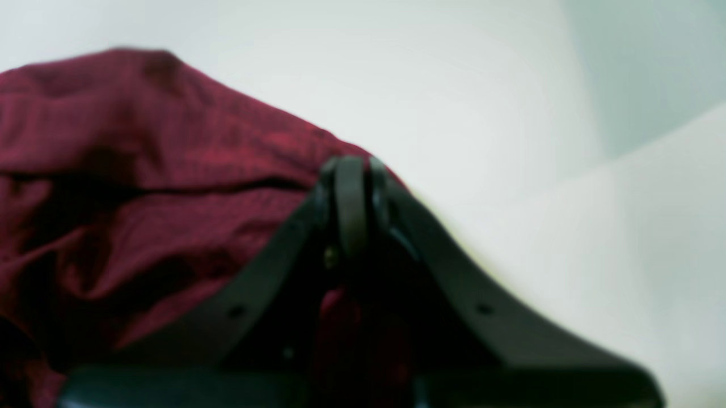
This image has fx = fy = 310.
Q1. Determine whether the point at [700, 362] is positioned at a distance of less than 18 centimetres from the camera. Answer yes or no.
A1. yes

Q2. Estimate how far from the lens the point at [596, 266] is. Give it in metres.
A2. 0.118 metres

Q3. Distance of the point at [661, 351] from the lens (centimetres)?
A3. 11.2 centimetres

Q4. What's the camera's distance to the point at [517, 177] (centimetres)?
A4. 12.5 centimetres

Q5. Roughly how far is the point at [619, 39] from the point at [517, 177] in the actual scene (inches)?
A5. 3.6 inches

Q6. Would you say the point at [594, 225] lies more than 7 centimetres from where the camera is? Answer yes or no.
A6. yes

